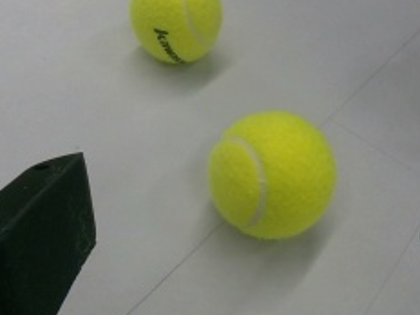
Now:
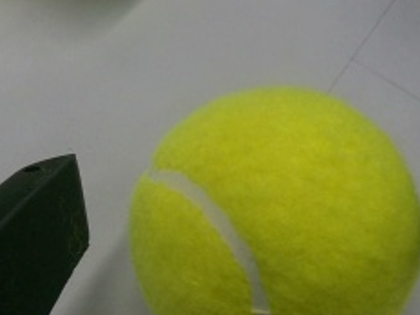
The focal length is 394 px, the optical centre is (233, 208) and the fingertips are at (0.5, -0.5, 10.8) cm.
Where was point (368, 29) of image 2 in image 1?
[342, 102]
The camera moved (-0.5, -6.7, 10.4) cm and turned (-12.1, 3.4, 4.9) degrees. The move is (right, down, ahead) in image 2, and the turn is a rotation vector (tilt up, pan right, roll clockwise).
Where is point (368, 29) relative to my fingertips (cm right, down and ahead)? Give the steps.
In image 1: (342, 102)
Lens distortion: small
Corrected for the turn = (342, 102) rotated by (12.1, -3.4, -4.9) degrees = (312, -1)
Shift in x = 312 - 368 = -56 px
Pixels from centre = 312 - 233 = 79 px
Depth = (focal length × move right - pixels from centre × move ahead) / shift = (394 × (-0.5) - 79 × 10.4) / (-56) = (-197 - 821.6) / (-56) = -1018.6 / (-56) = 18.2 cm
Right of the camera = (x - centre x) × depth / focal length = (368 - 233) × 18.2 / 394 = 6.2 cm
Down from the camera = (y - centre y) × depth / focal length = (29 - 208) × 18.2 / 394 = -8.3 cm
From the fingertips = (right, down, depth) - fingertips = (6.2, -8.3, 18.2) - (0.5, -0.5, 10.8) = (5.7, -7.8, 7.4) cm
Would the fingertips close on that exact spot? no
